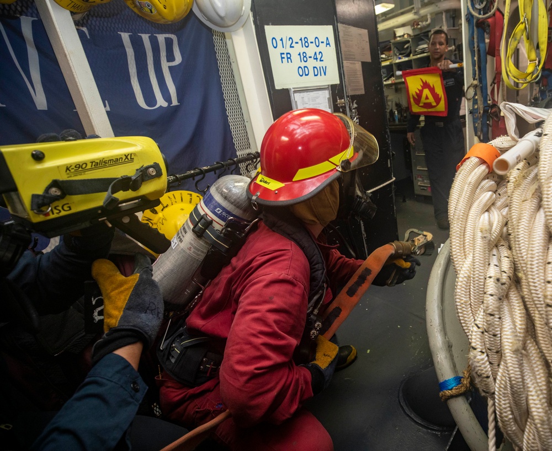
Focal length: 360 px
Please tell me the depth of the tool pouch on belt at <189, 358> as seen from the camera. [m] 0.974 meters
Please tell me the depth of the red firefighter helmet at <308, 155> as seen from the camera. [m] 0.997 meters
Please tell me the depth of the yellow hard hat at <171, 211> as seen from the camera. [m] 1.324 meters
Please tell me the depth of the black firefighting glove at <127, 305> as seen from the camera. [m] 0.804 meters
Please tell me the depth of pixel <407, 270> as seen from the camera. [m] 1.273 meters
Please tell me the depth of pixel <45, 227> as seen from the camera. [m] 0.677 meters
